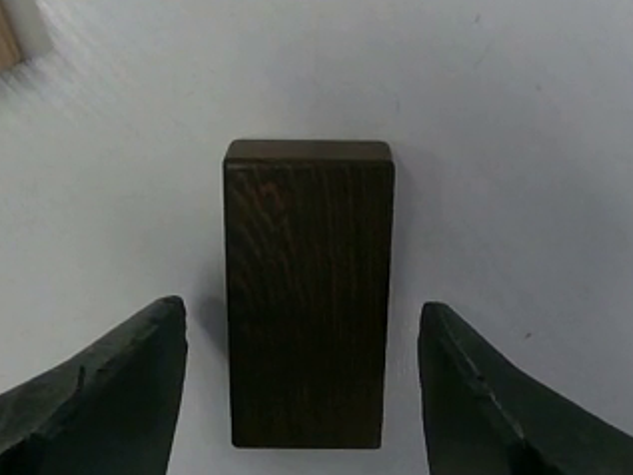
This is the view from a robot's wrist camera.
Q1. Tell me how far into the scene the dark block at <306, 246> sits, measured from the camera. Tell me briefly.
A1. Measured from the camera, the dark block at <306, 246> is 14.1 centimeters away.

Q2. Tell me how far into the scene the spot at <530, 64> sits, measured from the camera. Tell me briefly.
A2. Measured from the camera, the spot at <530, 64> is 14.1 centimeters away.

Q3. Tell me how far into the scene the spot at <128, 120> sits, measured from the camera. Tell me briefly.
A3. Measured from the camera, the spot at <128, 120> is 14.6 centimeters away.

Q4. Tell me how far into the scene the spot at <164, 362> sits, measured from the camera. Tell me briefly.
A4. Measured from the camera, the spot at <164, 362> is 13.4 centimeters away.

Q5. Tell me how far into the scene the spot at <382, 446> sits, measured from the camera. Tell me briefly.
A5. Measured from the camera, the spot at <382, 446> is 17.2 centimeters away.

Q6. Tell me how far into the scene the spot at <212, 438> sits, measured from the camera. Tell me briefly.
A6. Measured from the camera, the spot at <212, 438> is 17.1 centimeters away.

